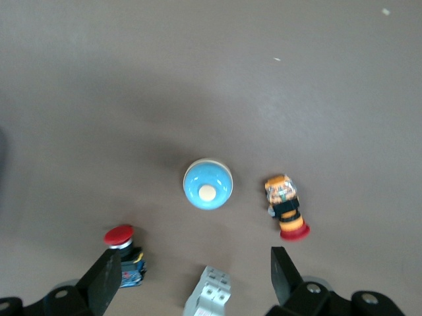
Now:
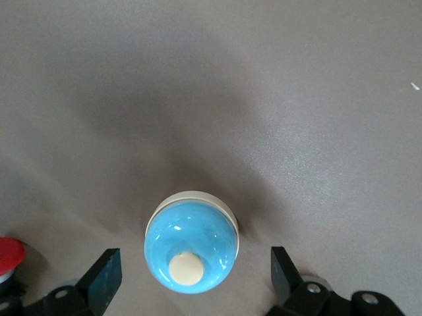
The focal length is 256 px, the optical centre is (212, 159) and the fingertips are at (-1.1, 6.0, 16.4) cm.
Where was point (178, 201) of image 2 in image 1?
[196, 164]
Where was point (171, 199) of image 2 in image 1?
[193, 164]
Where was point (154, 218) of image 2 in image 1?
[186, 176]
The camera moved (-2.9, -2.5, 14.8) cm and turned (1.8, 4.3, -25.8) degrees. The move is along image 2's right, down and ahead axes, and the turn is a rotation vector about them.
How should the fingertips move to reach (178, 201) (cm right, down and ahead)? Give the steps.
Match in image 1: (196, 164)
Lens distortion: small
Corrected for the turn = (196, 164) rotated by (-1.8, -4.3, 25.8) degrees = (175, 160)
Disparity in y = 160 - 201 = -41 px
Pixels from centre = 160 - 159 = 1 px
Depth = (focal length * move down - pixels from centre * move ahead) / disparity = (256 * (-2.5) - 1 * 14.8) / (-41) = (-640 - 14.8) / (-41) = -654.8 / (-41) = 16.0 cm
Right of the camera = (x - centre x) * depth / focal length = (178 - 212) * 16.0 / 256 = -2.1 cm
Down from the camera = (y - centre y) * depth / focal length = (201 - 159) * 16.0 / 256 = 2.6 cm
From the fingertips = (right, down, depth) - fingertips = (-2.1, 2.6, 16.0) - (-1.1, 6.0, 16.4) = (-1.0, -3.4, -0.4) cm
If I closed now, would that point be between the fingertips? no
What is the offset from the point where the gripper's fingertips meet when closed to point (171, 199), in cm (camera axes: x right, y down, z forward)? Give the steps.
Match in image 1: (193, 164)
Lens distortion: small
Corrected for the turn = (193, 164) rotated by (-1.8, -4.3, 25.8) degrees = (172, 159)
Disparity in y = 159 - 199 = -40 px
Pixels from centre = 159 - 159 = 0 px
Depth = (focal length * move down - pixels from centre * move ahead) / disparity = (256 * (-2.5) - 0 * 14.8) / (-40) = (-640 - 0) / (-40) = -640 / (-40) = 16.0 cm
Right of the camera = (x - centre x) * depth / focal length = (171 - 212) * 16.0 / 256 = -2.6 cm
Down from the camera = (y - centre y) * depth / focal length = (199 - 159) * 16.0 / 256 = 2.5 cm
From the fingertips = (right, down, depth) - fingertips = (-2.6, 2.5, 16.0) - (-1.1, 6.0, 16.4) = (-1.5, -3.5, -0.4) cm
If I closed now, would that point be between the fingertips? no
